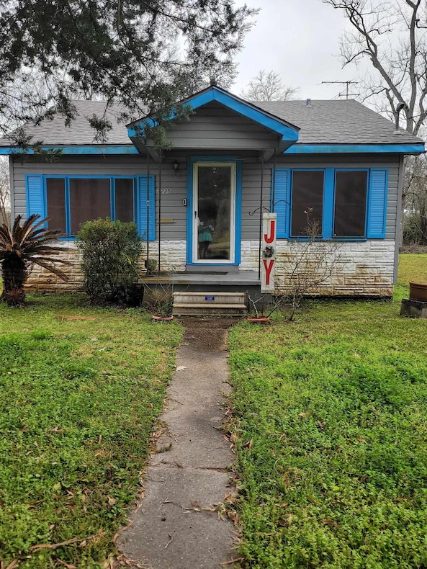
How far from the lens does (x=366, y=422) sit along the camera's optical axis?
10.5 feet

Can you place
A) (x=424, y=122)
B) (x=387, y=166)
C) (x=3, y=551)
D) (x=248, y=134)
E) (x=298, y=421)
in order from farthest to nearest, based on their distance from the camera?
(x=424, y=122) → (x=387, y=166) → (x=248, y=134) → (x=298, y=421) → (x=3, y=551)

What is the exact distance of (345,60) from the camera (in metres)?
21.0

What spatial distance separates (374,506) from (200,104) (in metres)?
6.44

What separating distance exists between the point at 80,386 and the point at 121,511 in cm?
172

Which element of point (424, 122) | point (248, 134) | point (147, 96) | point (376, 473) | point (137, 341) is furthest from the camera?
point (424, 122)

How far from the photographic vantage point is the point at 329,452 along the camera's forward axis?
2.81 metres

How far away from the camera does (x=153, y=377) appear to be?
414 cm

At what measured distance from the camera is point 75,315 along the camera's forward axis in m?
7.19

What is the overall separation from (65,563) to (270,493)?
1117mm

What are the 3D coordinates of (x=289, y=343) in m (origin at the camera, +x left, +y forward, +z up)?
(-0.98, 5.39, -0.77)

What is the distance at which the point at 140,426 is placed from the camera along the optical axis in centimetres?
312

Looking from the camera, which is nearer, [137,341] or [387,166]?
[137,341]

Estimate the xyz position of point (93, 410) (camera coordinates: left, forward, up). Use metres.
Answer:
(0.96, 3.29, -1.00)

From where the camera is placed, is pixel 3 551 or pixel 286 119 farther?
pixel 286 119

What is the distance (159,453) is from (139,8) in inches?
152

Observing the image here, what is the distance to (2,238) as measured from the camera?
24.0 feet

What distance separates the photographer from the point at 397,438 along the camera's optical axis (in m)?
2.94

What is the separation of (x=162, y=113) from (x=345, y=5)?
20.5 meters

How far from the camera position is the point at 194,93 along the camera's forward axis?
14.3ft

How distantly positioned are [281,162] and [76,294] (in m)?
5.31

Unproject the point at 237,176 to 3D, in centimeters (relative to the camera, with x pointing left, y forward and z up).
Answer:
(-51, 864, 228)

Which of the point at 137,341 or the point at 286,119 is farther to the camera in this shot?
the point at 286,119
